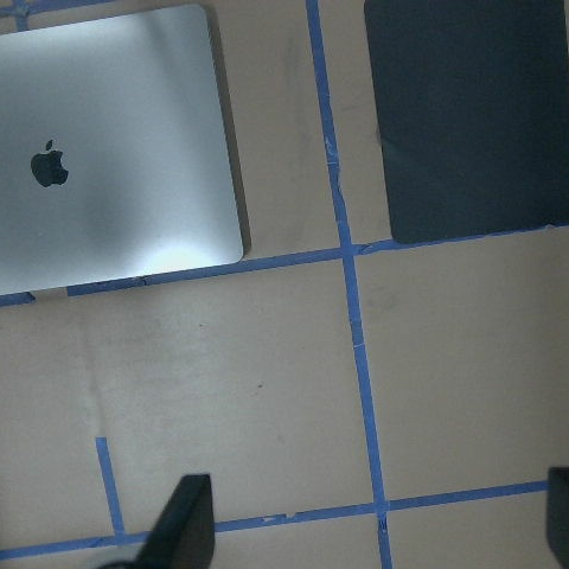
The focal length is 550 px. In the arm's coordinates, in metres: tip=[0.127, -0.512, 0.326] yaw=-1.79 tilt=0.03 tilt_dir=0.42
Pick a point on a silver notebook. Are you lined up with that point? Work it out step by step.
Silver notebook: pixel (96, 154)
Spot straight below the gripper: (357, 324)
Offset right in the image ≈ -0.219 m
Offset up in the image ≈ 0.150 m
Image right, in the arm's axes = (cos(yaw), sin(yaw)) = (cos(-1.79), sin(-1.79)) = (-0.217, -0.976)
Image up, in the arm's axes = (-sin(yaw), cos(yaw)) = (0.976, -0.217)
Move = offset right × image right + offset up × image up = -0.219 × (-0.217, -0.976) + 0.150 × (0.976, -0.217) = (0.194, 0.181) m
New position = tip + move = (0.127, -0.512) + (0.194, 0.181) = (0.321, -0.331) m
Distance to move = √(0.194² + 0.181²) = 0.265 m
Lined up (within 0.02 m)? 0.265 ≥ 0.02, so no
